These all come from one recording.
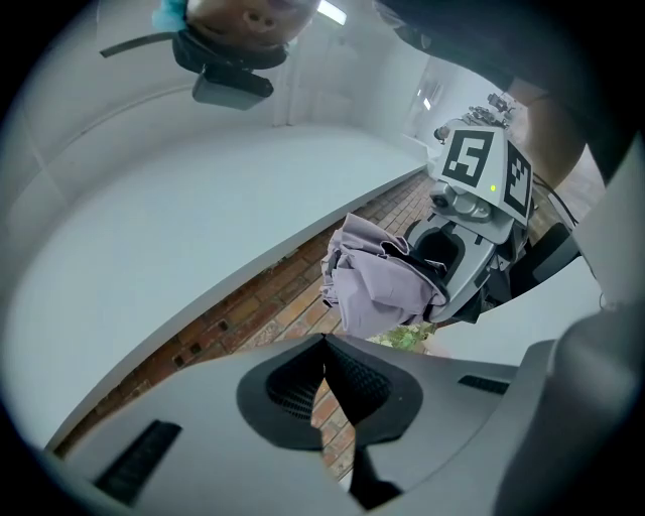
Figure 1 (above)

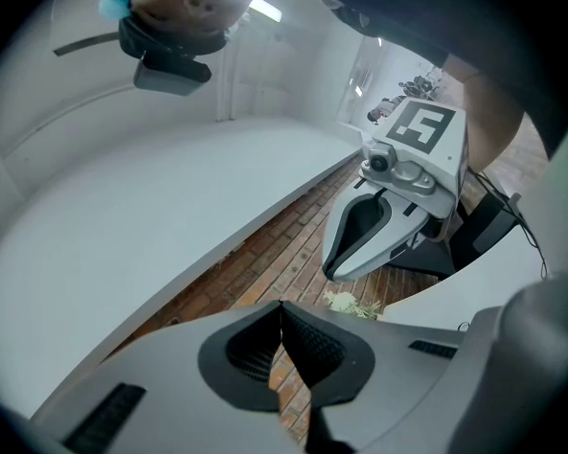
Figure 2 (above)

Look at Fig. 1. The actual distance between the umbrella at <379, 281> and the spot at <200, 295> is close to forty-three centimetres.
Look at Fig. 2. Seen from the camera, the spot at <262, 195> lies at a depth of sixty-three centimetres.
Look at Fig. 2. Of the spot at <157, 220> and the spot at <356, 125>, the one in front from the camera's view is the spot at <157, 220>.
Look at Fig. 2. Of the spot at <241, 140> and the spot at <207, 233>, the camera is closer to the spot at <207, 233>.
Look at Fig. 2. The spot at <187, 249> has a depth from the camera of thirty-eight centimetres.
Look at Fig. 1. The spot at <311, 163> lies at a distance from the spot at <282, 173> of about twenty-five centimetres.
